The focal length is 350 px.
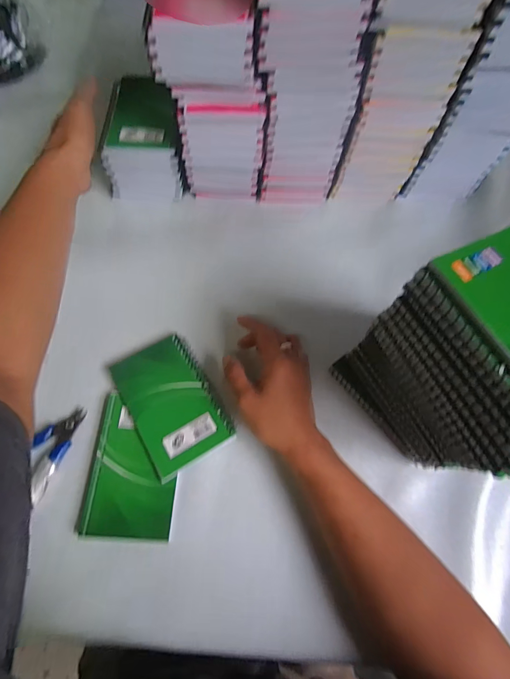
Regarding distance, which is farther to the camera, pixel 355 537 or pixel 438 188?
pixel 438 188

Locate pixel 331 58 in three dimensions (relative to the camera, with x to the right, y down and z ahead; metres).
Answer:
(0.067, -0.249, 0.313)

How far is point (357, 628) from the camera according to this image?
27.6 cm

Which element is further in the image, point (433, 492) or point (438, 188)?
point (438, 188)

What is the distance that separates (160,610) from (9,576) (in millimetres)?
167

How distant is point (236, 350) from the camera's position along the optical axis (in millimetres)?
387

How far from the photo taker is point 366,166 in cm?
43.9

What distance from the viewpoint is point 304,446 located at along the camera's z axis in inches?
12.16

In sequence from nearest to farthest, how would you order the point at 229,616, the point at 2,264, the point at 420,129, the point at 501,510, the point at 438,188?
the point at 2,264 → the point at 229,616 → the point at 501,510 → the point at 420,129 → the point at 438,188

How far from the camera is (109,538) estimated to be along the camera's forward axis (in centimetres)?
31.2

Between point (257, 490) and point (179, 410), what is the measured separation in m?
0.108

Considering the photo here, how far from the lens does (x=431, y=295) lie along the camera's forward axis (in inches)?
8.19

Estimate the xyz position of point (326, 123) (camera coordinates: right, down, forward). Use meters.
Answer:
(0.076, -0.232, 0.377)

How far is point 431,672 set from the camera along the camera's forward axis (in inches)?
9.17

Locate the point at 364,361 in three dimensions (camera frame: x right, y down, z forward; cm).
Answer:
(11.0, 2.2, 35.4)

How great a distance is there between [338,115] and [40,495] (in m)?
0.474

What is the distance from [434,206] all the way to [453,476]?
350mm

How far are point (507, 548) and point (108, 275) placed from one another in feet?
1.616

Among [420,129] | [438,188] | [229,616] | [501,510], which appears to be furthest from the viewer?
[438,188]

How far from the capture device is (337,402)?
0.365 m

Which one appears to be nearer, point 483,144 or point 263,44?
point 263,44

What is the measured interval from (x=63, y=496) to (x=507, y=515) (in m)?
0.411

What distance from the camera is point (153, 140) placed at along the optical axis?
1.346 ft
